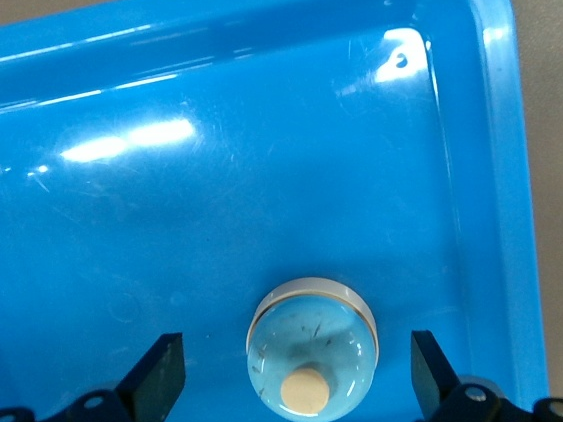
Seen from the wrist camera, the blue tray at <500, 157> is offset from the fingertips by 3.1 inches right.
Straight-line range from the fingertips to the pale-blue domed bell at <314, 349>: 0.3 inches.
